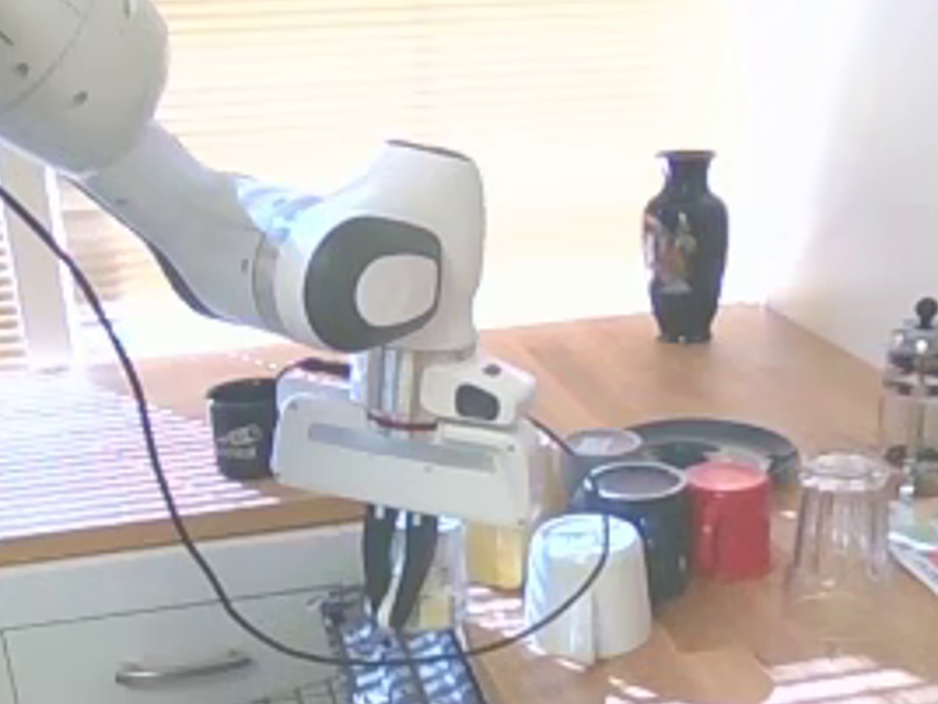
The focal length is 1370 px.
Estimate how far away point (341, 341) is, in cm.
84.8
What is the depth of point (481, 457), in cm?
95.6
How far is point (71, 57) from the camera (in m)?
0.640
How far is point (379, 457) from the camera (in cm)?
98.0
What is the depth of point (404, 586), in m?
1.018
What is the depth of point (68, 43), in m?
0.643
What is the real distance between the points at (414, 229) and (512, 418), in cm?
14.5
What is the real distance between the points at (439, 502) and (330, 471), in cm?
8.5
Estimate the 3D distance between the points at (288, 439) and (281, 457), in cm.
1.5
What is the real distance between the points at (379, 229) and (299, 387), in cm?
18.8
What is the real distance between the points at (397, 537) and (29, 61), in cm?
46.6
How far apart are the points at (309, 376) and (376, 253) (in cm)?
18.2
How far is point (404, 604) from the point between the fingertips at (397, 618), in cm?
2.3
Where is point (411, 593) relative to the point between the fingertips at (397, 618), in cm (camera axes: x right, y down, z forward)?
1.1, -2.0, -2.4
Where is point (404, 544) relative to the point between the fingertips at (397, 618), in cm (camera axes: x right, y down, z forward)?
0.7, -5.6, -3.6
